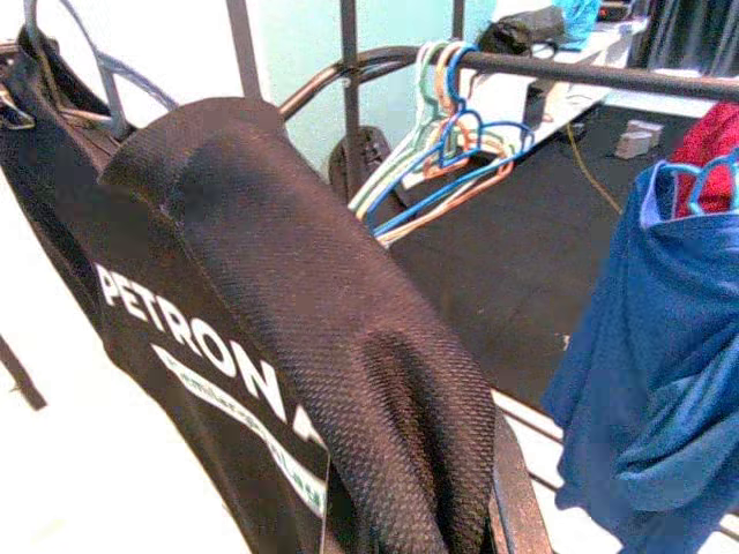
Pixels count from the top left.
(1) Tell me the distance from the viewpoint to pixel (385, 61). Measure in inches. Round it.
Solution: 20 in
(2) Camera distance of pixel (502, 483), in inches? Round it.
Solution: 3 in
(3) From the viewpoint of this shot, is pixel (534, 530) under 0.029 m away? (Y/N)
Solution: N
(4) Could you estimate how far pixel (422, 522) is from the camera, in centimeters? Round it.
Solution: 6 cm
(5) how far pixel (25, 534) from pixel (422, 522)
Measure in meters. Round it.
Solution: 1.16 m
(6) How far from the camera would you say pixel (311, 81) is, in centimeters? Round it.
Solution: 53 cm
